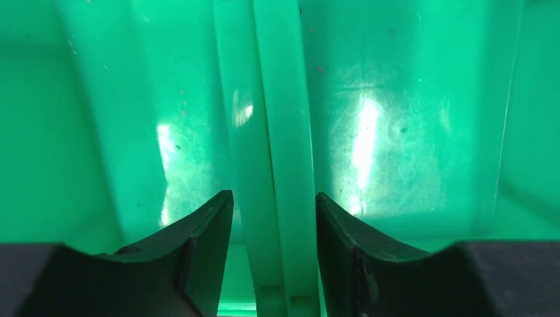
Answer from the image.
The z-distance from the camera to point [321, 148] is 16 cm.
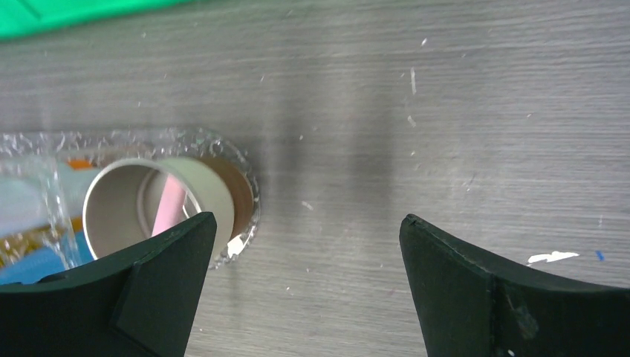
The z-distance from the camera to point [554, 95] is 20 cm.
